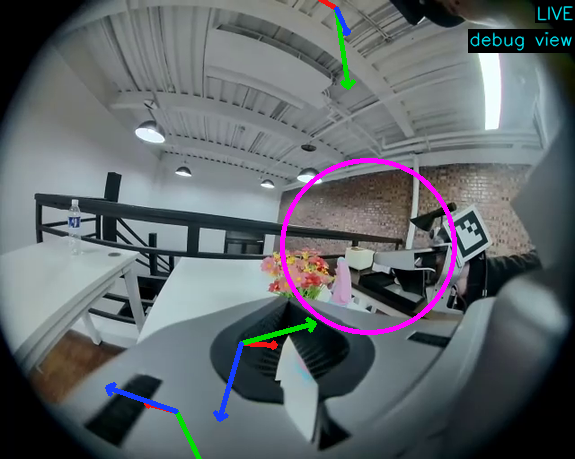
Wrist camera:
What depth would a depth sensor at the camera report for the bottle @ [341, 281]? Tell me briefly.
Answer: Around 0.19 meters.
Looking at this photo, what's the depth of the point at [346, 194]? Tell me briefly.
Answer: About 3.50 meters from the camera.
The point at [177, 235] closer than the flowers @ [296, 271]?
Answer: No.
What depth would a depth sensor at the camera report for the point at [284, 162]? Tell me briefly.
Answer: Estimated at 4.38 meters.
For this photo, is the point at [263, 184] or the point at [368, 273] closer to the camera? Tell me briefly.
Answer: Closer: the point at [368, 273]
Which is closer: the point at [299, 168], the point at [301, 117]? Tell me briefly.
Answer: Looks like the point at [301, 117].
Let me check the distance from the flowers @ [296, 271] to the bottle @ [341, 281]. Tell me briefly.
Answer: Roughly 0.08 meters.
